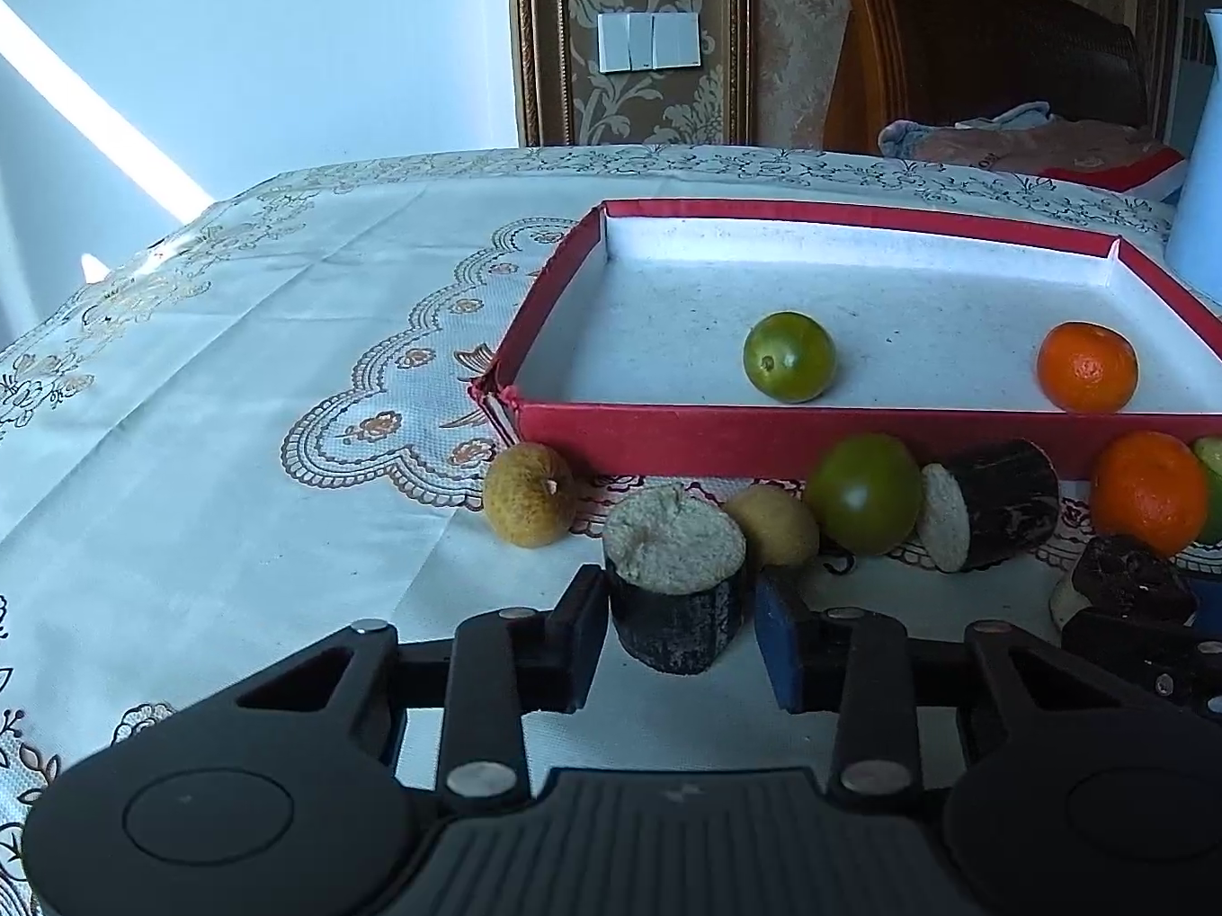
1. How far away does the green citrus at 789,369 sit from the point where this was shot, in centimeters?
23.8 cm
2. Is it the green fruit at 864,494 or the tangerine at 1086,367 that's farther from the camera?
The tangerine
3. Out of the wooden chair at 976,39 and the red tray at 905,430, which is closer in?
The red tray
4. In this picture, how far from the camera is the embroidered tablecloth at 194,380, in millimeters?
273 mm
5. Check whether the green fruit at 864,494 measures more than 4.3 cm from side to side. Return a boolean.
False
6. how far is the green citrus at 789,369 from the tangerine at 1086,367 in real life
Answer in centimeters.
12.1 cm
